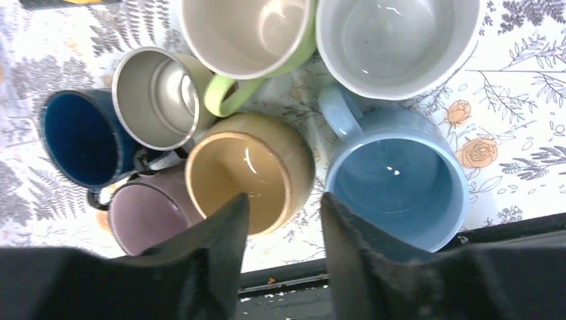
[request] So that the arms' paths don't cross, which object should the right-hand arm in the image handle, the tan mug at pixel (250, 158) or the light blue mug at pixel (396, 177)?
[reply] the light blue mug
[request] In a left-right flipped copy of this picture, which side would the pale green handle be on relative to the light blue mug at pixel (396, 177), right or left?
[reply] right
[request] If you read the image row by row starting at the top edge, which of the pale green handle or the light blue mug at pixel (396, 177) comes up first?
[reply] the pale green handle
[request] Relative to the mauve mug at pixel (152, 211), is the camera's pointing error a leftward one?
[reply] no
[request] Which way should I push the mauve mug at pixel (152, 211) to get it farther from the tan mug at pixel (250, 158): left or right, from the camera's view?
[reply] left
